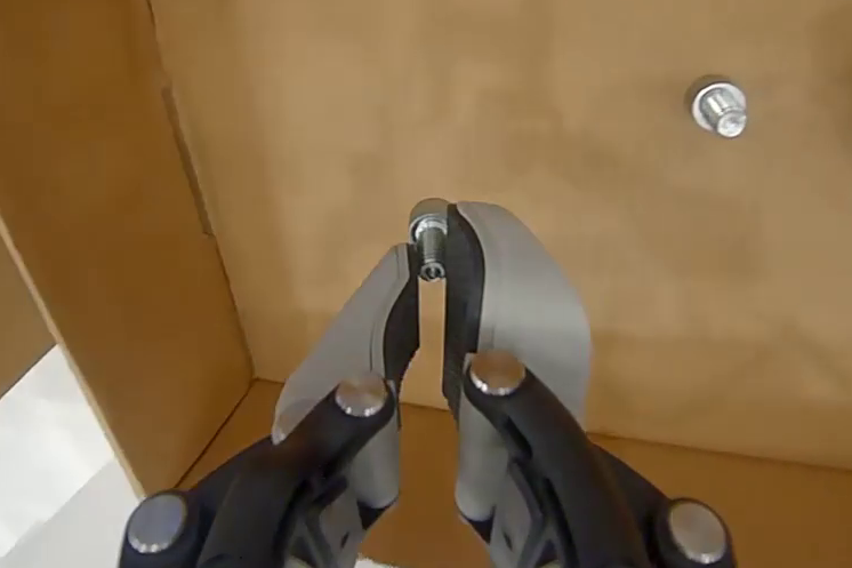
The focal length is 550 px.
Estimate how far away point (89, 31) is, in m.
0.14
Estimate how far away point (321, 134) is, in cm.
16.9
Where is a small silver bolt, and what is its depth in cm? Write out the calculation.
Location: (715, 103)
Edge pixels: (717, 78), (717, 134)
Apparent size = 134 - 78 = 56 px
Real size ≈ 1.3 cm
Distance from the camera = focal length · real size / apparent size = 550 · 1.3 / 56 = 12.8 cm
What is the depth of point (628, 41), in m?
0.14
